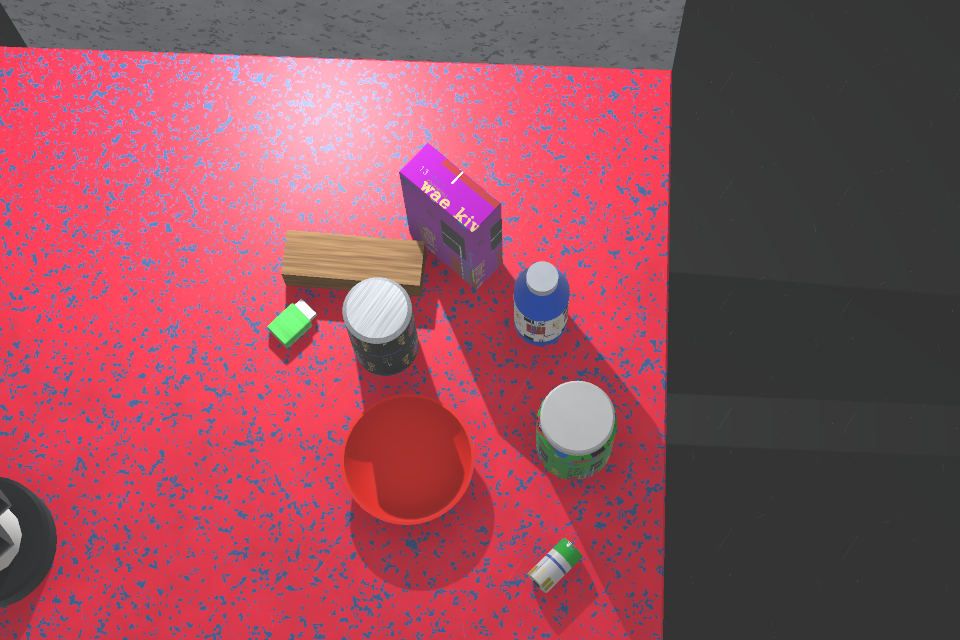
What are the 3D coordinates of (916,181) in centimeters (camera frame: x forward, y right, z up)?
(266.6, 69.9, 22.2)

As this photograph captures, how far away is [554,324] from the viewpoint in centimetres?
162.4

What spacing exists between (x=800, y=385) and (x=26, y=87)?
1304mm

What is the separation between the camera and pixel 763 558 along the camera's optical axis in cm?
248.9

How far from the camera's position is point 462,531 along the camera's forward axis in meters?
1.629

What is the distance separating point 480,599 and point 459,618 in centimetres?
2.7

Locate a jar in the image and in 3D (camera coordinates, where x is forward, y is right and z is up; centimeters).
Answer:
(575, 430), at (154.0, 8.8, -10.2)

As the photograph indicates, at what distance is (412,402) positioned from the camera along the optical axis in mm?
1642

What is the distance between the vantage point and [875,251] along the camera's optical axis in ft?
8.635

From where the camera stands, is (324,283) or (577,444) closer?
(577,444)

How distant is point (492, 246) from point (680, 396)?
0.998 m

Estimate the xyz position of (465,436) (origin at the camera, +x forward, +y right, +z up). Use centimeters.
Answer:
(162.6, -1.4, -11.4)

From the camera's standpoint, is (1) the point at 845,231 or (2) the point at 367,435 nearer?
(2) the point at 367,435

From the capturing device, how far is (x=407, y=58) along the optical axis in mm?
1919

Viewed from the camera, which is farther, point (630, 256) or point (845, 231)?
point (845, 231)

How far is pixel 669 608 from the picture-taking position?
97.25 inches

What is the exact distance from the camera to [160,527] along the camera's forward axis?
163.6 cm

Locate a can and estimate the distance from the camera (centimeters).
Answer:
[381,326], 156.6 centimeters

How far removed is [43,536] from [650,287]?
649mm
